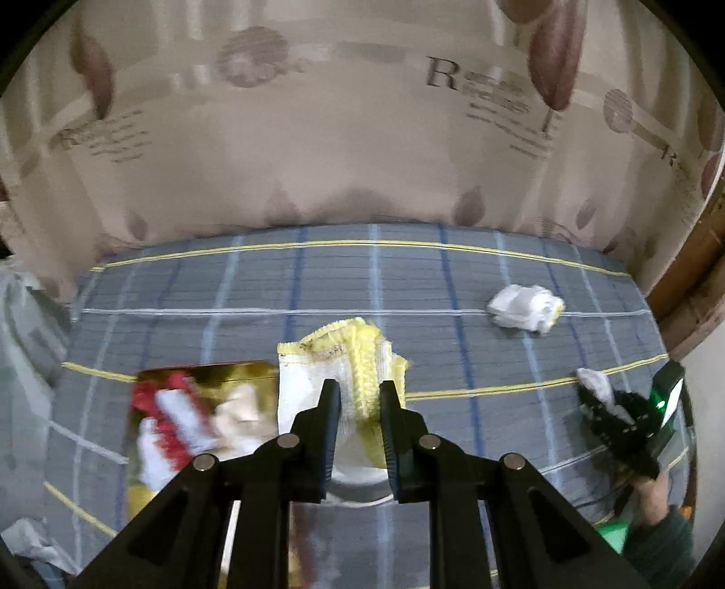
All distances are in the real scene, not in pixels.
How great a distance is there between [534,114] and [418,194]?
0.687ft

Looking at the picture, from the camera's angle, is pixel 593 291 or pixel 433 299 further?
pixel 593 291

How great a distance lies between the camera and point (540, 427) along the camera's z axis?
0.262 m

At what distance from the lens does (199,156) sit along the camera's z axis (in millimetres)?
276

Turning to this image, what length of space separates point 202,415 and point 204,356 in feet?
0.346

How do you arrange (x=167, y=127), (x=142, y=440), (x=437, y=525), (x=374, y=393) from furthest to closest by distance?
(x=167, y=127) → (x=142, y=440) → (x=374, y=393) → (x=437, y=525)

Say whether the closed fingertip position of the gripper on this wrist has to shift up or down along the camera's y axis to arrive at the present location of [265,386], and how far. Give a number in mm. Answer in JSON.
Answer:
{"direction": "down", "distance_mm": 42}

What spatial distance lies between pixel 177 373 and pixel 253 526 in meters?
0.253

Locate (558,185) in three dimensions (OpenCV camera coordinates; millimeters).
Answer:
(333, -210, 336)

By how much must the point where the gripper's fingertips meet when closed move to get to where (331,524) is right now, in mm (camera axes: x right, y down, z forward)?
(-25, 169, 80)

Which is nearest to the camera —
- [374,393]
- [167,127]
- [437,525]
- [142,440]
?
[437,525]

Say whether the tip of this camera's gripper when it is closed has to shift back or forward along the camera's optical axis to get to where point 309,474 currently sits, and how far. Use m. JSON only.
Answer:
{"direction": "back", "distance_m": 0.066}

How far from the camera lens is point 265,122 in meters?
0.259

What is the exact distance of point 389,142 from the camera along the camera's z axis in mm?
303

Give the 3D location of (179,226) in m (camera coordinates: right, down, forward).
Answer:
(-0.298, -0.144, 0.381)

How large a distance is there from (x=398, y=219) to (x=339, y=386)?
349mm

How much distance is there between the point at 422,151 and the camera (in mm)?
313

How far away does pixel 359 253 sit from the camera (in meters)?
0.388

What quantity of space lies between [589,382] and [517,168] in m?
0.317

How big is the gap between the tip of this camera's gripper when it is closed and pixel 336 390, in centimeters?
2.3

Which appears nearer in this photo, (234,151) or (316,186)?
(234,151)

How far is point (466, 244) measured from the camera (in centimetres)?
40.1

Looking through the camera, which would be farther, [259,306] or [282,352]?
[259,306]

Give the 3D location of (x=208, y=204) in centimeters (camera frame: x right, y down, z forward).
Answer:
(-22.2, -16.1, 34.9)

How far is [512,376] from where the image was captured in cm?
30.1

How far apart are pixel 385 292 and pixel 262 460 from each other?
0.309 meters

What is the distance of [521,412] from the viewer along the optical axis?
0.275 meters
